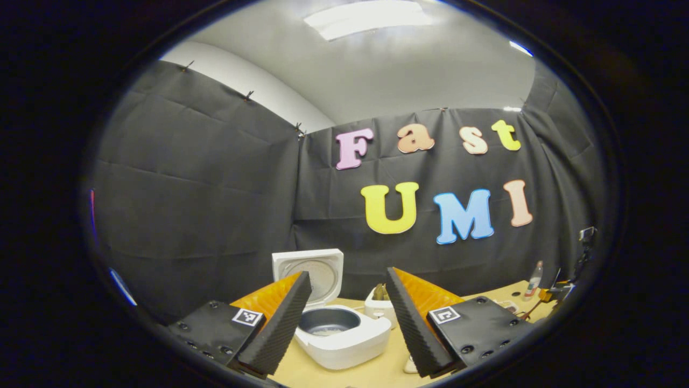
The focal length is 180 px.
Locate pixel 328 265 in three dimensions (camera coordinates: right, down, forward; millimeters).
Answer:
(-63, 275, 554)

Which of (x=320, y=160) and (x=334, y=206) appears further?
(x=320, y=160)

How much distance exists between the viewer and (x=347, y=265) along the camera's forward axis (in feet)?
3.178

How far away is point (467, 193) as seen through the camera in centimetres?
78.2

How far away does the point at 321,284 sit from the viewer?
0.545 metres

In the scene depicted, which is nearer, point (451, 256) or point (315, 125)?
point (451, 256)

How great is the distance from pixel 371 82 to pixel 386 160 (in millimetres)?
1924

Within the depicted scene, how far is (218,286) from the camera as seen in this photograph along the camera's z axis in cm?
58.6

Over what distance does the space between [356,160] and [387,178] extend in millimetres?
283

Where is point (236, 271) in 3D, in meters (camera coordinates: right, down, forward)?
(-0.605, 0.472, 0.717)

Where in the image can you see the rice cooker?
(339, 337)

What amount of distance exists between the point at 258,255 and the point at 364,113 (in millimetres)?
3039

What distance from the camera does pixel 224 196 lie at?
2.504 feet

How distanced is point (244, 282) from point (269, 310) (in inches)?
38.60

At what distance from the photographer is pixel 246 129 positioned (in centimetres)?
93.4

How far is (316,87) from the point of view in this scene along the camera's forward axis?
7.354ft

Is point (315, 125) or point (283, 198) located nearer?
point (283, 198)

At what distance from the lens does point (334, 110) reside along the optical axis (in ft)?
9.393
